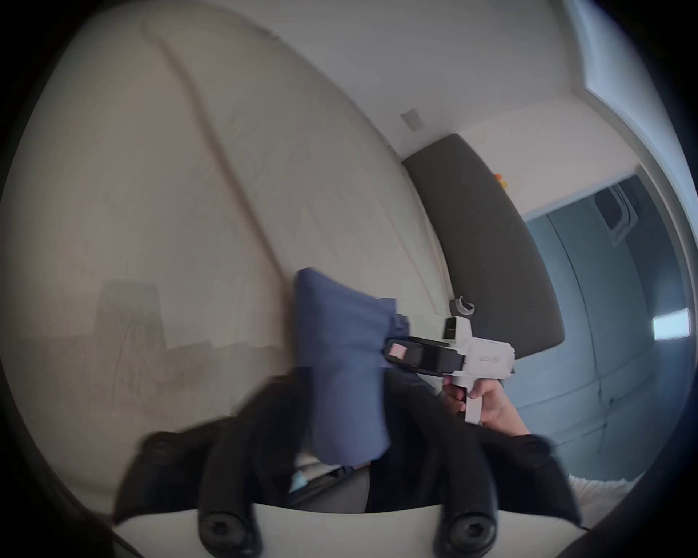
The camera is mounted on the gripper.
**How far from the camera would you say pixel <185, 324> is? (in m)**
0.100

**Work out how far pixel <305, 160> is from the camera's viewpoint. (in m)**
0.277

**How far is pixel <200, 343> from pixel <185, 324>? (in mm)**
15

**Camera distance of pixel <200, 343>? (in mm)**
104

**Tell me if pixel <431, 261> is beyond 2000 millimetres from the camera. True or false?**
false

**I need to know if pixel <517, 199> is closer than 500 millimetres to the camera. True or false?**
false

